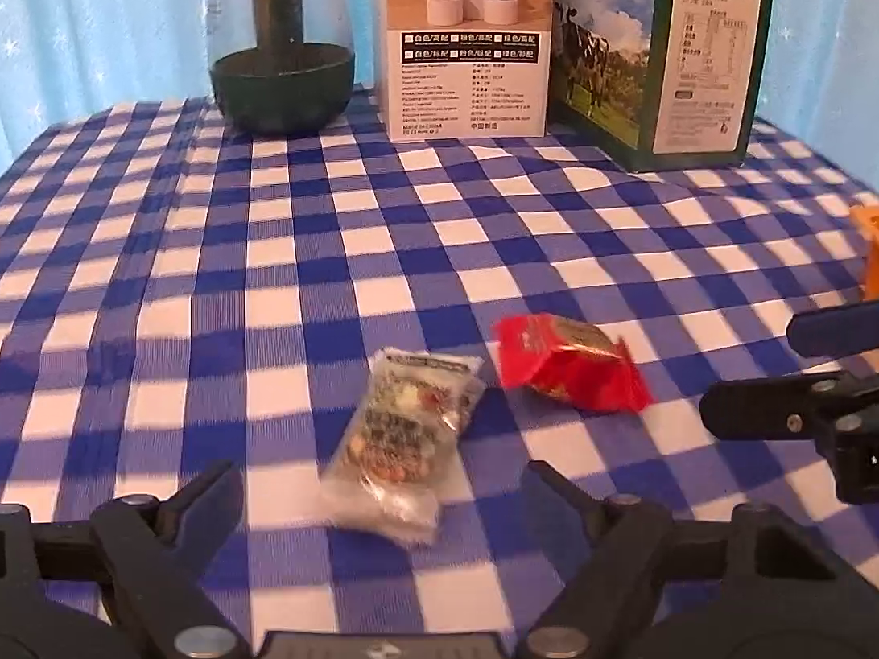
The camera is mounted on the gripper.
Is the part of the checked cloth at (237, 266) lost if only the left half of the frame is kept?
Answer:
No
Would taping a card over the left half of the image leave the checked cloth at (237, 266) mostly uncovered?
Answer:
No
